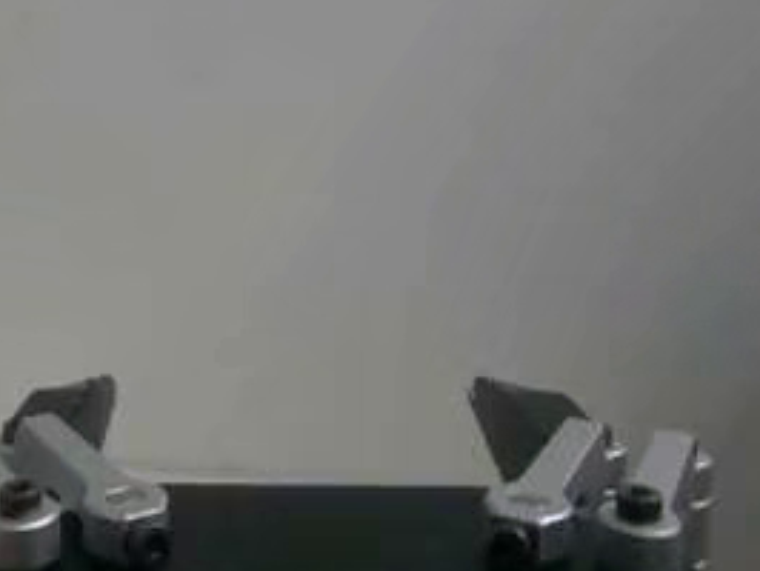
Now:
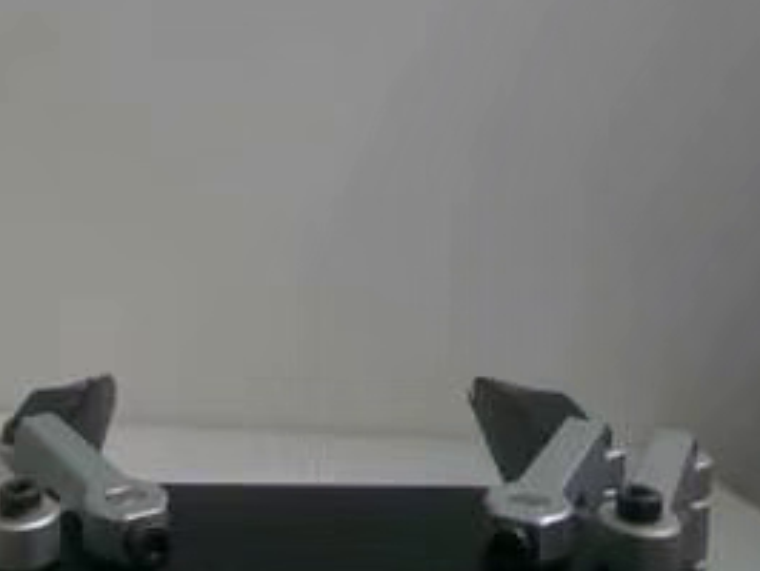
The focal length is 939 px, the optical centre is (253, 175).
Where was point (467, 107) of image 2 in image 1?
[412, 163]
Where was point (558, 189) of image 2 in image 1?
[498, 246]
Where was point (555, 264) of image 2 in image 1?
[494, 319]
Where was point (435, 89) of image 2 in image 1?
[382, 145]
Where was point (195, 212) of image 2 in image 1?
[143, 257]
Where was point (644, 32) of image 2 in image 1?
[584, 97]
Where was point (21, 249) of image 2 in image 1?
out of view
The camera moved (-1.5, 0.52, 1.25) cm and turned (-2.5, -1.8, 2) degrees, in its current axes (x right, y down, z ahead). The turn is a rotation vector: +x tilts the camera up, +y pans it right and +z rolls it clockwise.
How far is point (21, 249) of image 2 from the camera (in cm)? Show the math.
Same point in image 1: out of view, so can't triangulate
Estimated depth ≈ 64.3 cm
